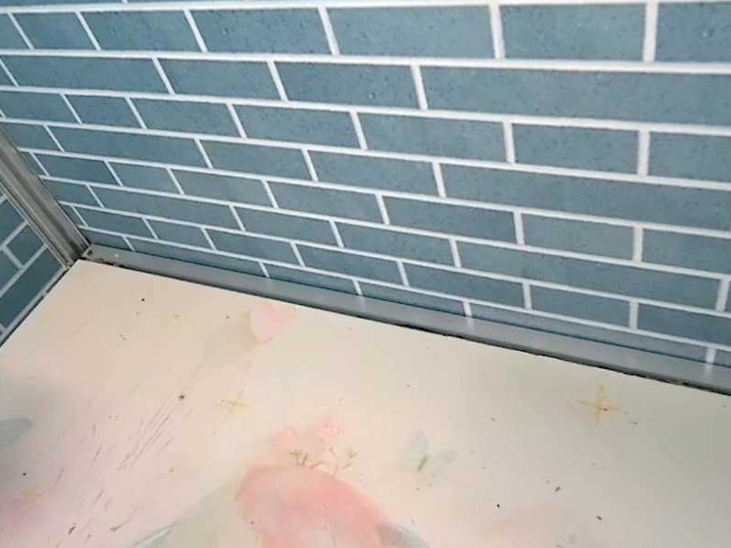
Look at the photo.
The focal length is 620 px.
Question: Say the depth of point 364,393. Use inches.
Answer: The depth is 22.6 in.

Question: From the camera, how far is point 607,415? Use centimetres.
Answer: That's 50.1 cm.

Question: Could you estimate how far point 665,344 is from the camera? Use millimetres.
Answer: Roughly 532 mm.

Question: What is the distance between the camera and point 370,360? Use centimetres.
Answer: Estimated at 59.7 cm.

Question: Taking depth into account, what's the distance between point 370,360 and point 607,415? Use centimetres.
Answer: Best guess: 21.6 cm.

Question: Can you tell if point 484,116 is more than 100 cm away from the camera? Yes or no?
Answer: no

